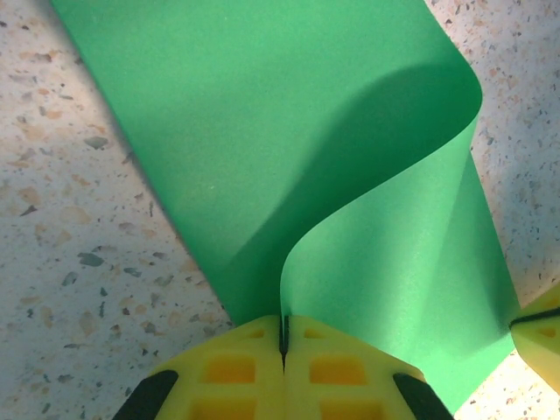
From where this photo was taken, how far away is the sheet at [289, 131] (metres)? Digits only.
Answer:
0.090
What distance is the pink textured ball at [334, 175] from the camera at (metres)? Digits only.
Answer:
not visible
